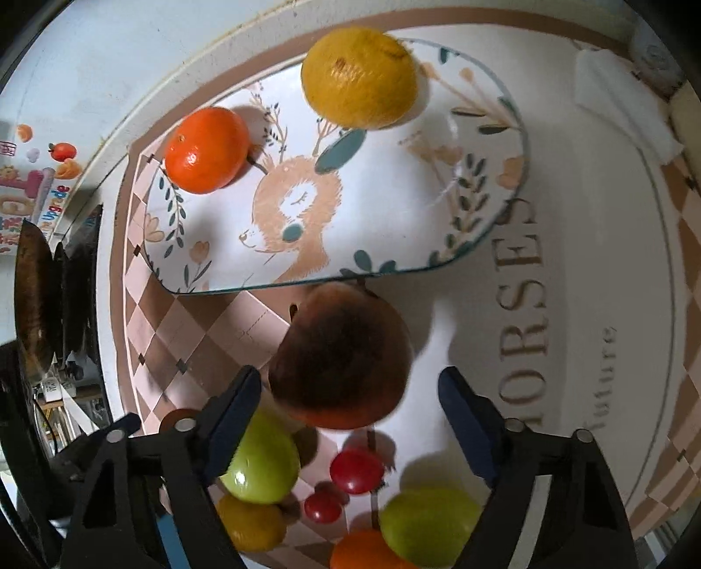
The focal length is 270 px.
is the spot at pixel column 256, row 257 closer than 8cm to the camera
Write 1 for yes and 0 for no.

0

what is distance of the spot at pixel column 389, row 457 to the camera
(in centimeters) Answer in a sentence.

In camera coordinates, the spot at pixel column 389, row 457 has a depth of 14.5cm.

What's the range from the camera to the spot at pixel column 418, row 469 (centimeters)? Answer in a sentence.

Measured from the camera, the spot at pixel column 418, row 469 is 13.9cm away.

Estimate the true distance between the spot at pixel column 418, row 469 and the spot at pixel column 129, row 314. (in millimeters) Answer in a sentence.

Between the spot at pixel column 418, row 469 and the spot at pixel column 129, row 314, the distance is 325mm.

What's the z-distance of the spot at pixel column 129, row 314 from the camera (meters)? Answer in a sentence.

The spot at pixel column 129, row 314 is at a depth of 0.238m.

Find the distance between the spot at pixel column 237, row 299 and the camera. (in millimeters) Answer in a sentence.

Seen from the camera, the spot at pixel column 237, row 299 lies at a depth of 180mm.

